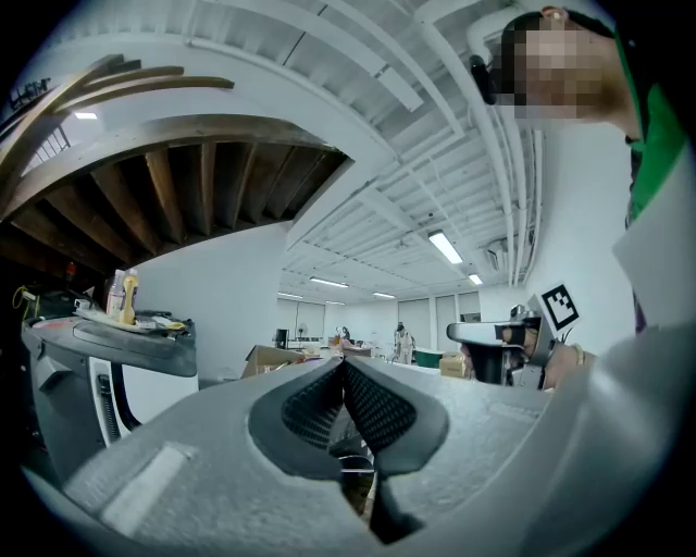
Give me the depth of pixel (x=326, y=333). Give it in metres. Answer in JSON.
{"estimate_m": 6.476}
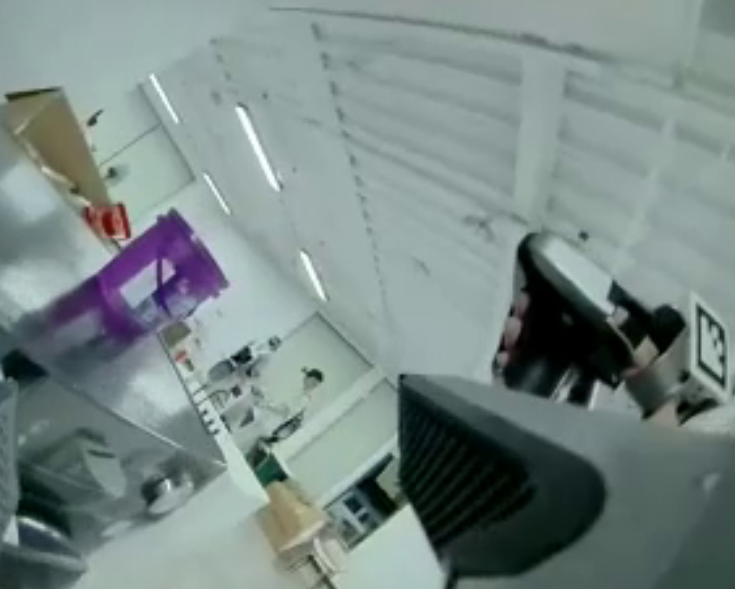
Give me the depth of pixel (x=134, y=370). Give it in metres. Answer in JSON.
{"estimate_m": 0.464}
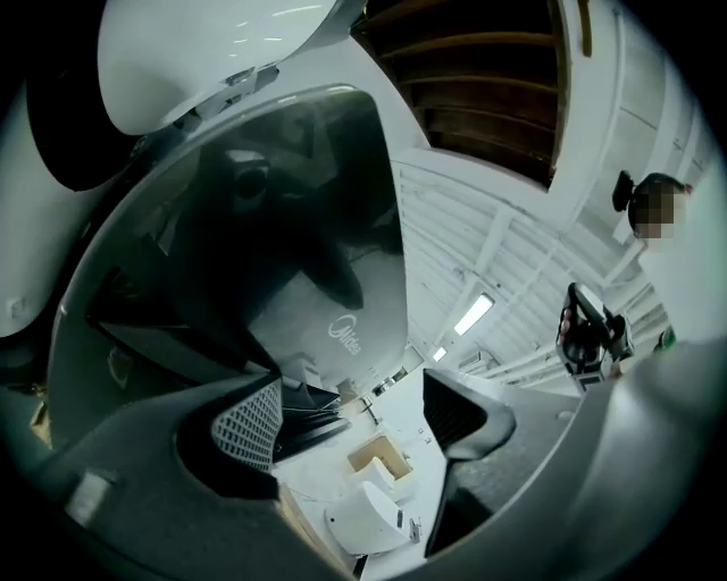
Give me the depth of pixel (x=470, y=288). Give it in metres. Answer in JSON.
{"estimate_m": 2.200}
